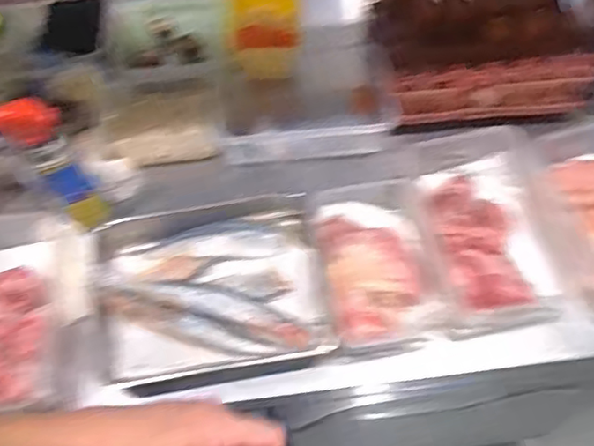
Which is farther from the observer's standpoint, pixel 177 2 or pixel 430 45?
pixel 177 2

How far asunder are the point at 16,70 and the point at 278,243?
505 millimetres

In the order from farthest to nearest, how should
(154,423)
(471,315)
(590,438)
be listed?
1. (590,438)
2. (471,315)
3. (154,423)

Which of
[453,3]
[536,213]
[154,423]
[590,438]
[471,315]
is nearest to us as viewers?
[154,423]

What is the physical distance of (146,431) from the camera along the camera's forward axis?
43.5 cm

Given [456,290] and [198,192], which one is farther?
[198,192]

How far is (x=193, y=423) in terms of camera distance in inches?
17.29

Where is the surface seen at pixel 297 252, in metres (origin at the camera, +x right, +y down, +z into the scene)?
(0.001, 0.040, 0.818)

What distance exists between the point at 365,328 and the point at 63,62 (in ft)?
2.04

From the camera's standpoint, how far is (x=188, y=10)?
1087 mm

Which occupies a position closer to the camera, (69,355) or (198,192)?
(69,355)

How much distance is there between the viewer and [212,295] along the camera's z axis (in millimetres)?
771

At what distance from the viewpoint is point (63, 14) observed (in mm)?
1050

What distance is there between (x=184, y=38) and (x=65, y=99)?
0.796 feet

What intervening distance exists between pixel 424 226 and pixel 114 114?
479 mm

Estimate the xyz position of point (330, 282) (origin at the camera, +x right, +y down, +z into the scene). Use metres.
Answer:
(0.043, 0.075, 0.753)

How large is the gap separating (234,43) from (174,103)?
0.15 metres

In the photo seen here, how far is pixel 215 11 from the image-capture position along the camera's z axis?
42.19 inches

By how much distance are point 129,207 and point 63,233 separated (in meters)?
0.10

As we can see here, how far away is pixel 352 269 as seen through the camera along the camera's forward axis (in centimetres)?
74.7

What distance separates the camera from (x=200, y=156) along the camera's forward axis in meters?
0.91

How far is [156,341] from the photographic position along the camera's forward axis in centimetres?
76.7

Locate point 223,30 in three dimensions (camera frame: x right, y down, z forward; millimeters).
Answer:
(-132, -345, 1073)
